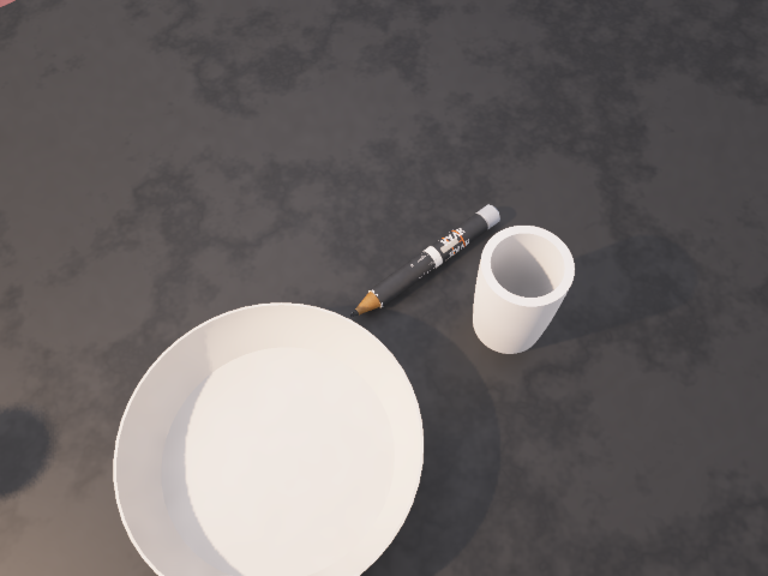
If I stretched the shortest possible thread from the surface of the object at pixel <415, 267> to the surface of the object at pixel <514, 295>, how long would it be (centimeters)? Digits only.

2.7

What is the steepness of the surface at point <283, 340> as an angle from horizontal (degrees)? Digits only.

57

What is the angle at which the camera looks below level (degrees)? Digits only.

63

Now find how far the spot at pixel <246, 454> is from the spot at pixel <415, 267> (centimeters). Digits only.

12.5

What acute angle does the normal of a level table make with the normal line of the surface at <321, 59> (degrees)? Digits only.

0

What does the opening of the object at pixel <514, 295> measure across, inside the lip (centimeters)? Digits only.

3.2

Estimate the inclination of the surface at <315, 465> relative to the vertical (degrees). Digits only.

90

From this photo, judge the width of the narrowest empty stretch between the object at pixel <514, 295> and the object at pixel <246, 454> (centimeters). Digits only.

4.7

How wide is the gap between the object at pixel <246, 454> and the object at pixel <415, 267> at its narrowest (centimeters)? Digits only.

2.1

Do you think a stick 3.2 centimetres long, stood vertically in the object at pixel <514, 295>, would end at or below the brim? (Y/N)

Y

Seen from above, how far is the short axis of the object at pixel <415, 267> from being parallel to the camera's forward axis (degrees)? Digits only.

39

